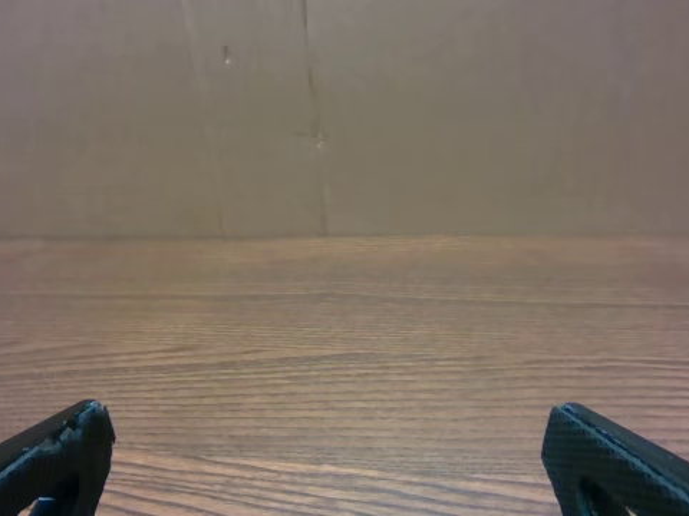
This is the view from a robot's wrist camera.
> Camera distance of the cardboard wall at <332, 115>?
57.1 centimeters.
> Is the camera closer to the spot at pixel <205, 488> than to the spot at pixel <383, 215>?
Yes.
> What depth does the camera see the spot at pixel <408, 241> at?
61.6 centimeters.
